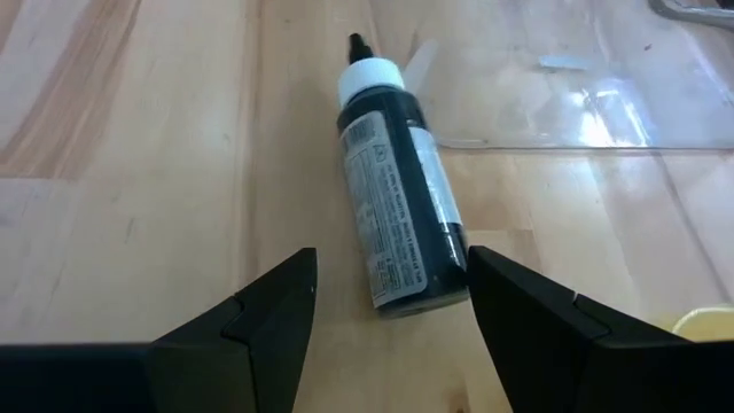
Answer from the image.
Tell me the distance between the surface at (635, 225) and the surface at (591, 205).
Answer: 2.3 cm
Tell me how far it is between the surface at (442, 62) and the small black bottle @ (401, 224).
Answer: 11.1 cm
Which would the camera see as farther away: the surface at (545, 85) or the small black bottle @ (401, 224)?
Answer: the surface at (545, 85)
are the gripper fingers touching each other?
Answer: No, the fingers are spread apart with a gap between them.
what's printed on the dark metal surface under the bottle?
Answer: The surface under the bottle is light wood, not dark metal, and I don't see any printing on it.
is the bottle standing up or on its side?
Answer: The bottle is lying on its side.
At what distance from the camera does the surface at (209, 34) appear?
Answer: 16.5 cm
